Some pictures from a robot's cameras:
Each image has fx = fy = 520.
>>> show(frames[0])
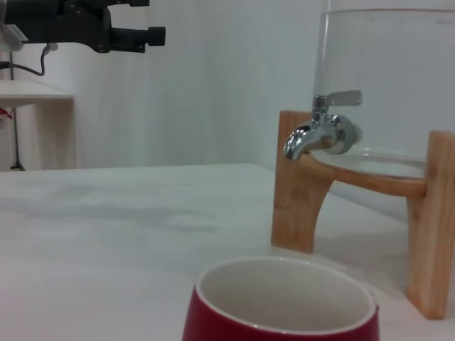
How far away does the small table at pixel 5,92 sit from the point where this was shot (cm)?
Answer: 224.6 cm.
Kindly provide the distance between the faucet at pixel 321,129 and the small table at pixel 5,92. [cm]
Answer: 211.6 cm.
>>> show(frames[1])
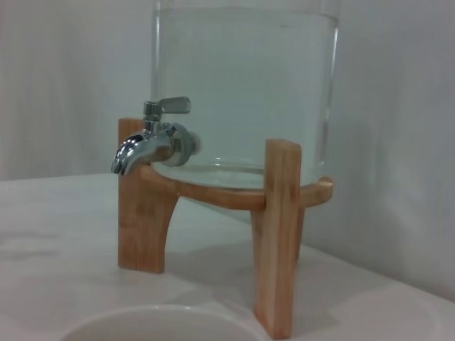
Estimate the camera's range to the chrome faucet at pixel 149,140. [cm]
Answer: 37.9 cm.
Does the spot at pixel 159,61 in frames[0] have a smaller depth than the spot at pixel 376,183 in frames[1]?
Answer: Nope.
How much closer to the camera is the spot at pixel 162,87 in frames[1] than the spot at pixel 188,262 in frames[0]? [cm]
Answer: 8.7 cm.
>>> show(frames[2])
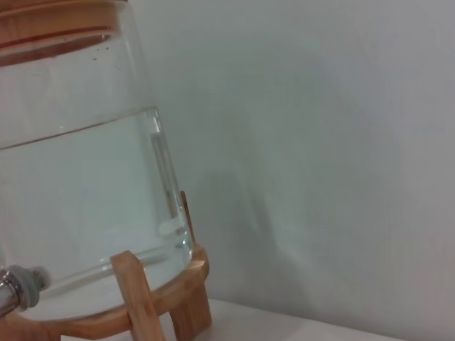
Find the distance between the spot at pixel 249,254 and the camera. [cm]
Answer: 52.9 cm.
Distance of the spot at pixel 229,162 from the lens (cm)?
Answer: 50.7 cm.
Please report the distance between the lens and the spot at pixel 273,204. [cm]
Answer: 48.8 cm.
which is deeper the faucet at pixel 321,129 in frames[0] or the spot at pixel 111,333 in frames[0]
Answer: The faucet at pixel 321,129 in frames[0].
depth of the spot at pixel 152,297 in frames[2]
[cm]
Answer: 33.8 cm.
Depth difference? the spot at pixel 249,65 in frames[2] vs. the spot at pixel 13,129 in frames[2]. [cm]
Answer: 11.6 cm.
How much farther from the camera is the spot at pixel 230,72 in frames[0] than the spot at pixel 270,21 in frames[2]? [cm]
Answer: 63.2 cm.
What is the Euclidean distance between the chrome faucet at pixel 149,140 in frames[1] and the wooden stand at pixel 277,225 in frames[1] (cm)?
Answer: 11.2 cm.
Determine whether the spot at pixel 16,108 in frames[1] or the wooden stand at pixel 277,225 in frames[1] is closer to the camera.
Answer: The wooden stand at pixel 277,225 in frames[1].
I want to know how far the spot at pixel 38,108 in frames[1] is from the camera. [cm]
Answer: 116.7 cm.
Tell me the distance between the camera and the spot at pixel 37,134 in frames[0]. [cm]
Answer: 313.3 cm.
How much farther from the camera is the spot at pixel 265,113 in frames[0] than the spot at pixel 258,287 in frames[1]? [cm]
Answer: 55.7 cm.
